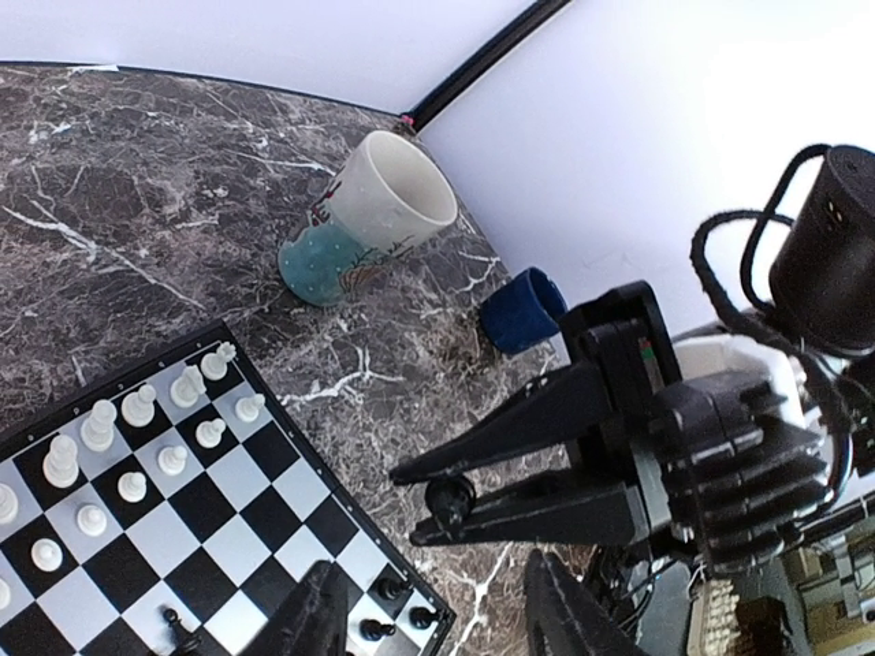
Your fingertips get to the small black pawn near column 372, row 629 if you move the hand 1.5 inches to the left, 7.6 inches down and 3.7 inches forward.
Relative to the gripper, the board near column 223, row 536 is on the left.
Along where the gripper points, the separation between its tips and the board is 4.0 inches.
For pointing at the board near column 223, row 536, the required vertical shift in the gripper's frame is down.
